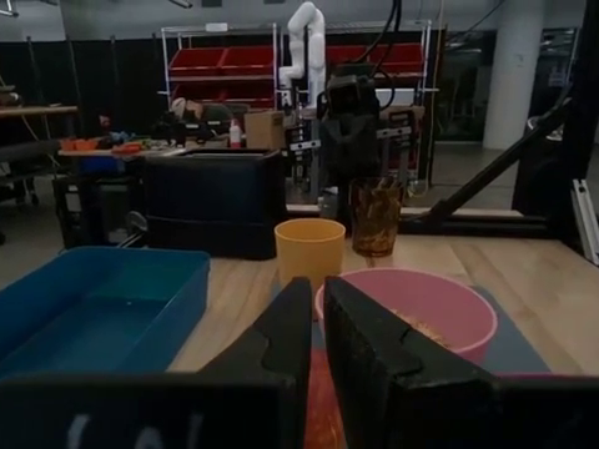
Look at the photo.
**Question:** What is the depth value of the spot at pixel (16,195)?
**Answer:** roughly 399.2 cm

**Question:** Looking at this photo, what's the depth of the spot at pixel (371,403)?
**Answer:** roughly 6.9 cm

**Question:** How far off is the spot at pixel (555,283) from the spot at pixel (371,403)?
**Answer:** roughly 61.1 cm

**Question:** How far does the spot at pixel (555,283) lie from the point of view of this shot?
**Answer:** roughly 57.0 cm

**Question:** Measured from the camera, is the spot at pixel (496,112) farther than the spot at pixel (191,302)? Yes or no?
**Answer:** yes

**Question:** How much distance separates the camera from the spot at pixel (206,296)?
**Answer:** roughly 49.0 cm

